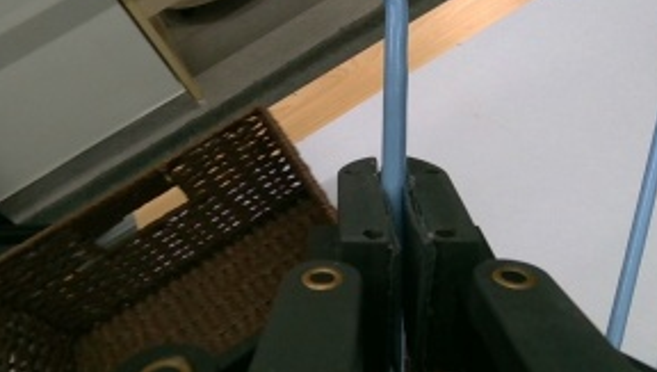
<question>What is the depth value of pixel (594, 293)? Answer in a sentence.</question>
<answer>Relative to the camera, pixel (594, 293) sits at a depth of 346 millimetres.</answer>
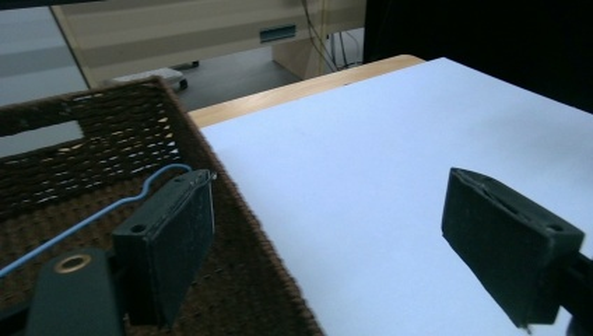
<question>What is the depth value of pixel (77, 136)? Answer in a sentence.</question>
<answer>Relative to the camera, pixel (77, 136) sits at a depth of 1296 millimetres.</answer>
